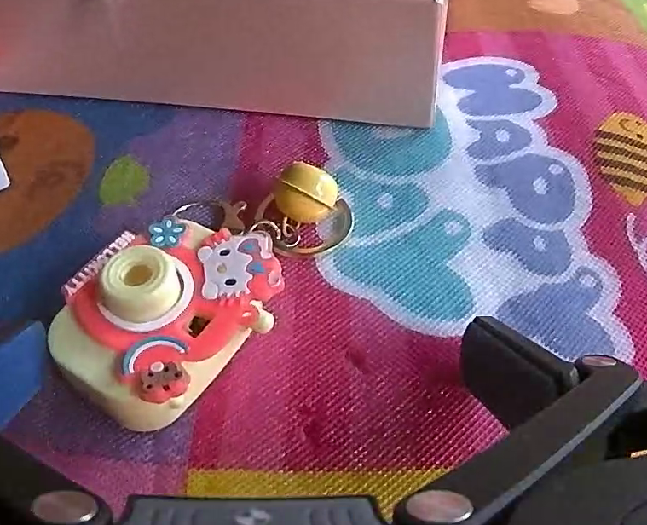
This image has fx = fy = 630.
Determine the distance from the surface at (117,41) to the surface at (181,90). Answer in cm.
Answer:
around 3.1 cm
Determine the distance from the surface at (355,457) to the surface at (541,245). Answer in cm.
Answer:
around 8.5 cm
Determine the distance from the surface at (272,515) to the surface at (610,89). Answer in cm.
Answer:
around 23.4 cm
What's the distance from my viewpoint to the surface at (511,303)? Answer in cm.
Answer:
around 17.0 cm
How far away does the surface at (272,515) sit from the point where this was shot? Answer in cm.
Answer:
around 6.0 cm
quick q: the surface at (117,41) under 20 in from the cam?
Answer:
yes
